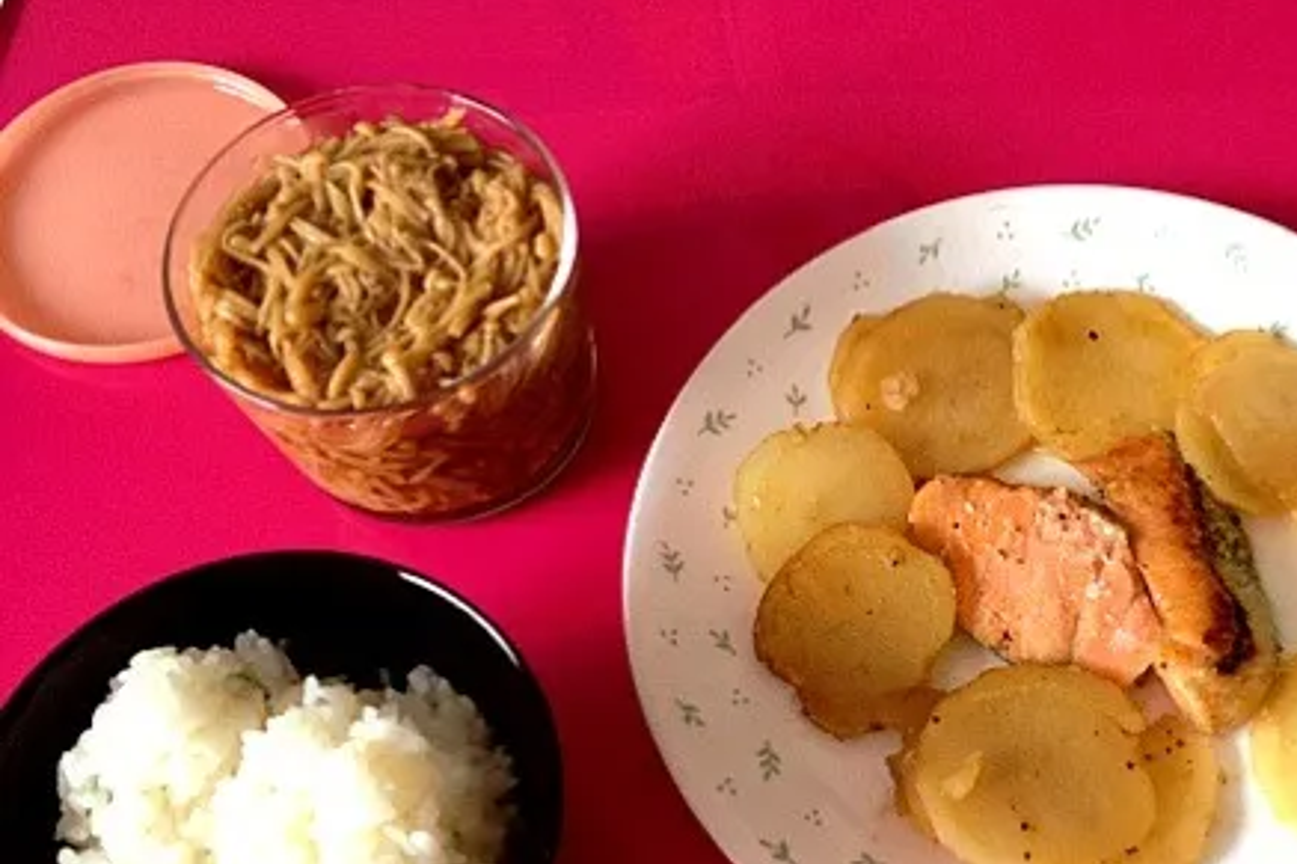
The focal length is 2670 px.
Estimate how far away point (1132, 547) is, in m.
0.57
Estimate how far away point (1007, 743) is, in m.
0.55
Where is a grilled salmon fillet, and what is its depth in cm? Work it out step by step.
Position in the image: (1191, 583)
Opposite edges: (1138, 437), (1245, 720)
Size in the image = sqrt((1245 - 1138)**2 + (720 - 437)**2) = 303 px
Physical size ~ 6.3 cm
Distance from the camera = focal length * physical size / size in the image = 2670 * 6.3 / 303 = 55.5 cm
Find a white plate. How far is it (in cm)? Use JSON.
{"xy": [847, 794], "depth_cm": 56.1}
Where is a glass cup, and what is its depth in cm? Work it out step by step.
Position in the image: (449, 420)
Opposite edges: (259, 123), (523, 500)
Size in the image = sqrt((523 - 259)**2 + (500 - 123)**2) = 460 px
Physical size ~ 9.9 cm
Distance from the camera = focal length * physical size / size in the image = 2670 * 9.9 / 460 = 57.5 cm
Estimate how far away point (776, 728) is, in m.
0.56
